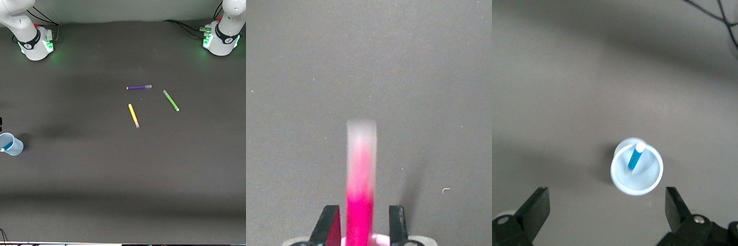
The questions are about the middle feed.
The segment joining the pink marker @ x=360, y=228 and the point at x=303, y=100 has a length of 22 centimeters.
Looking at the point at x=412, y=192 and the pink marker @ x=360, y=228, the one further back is the point at x=412, y=192.
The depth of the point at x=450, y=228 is 29 centimeters.
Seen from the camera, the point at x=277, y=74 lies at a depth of 36 centimeters.
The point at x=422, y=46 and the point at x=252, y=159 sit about 23 centimeters from each other.
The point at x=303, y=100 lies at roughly 34 centimeters from the camera.
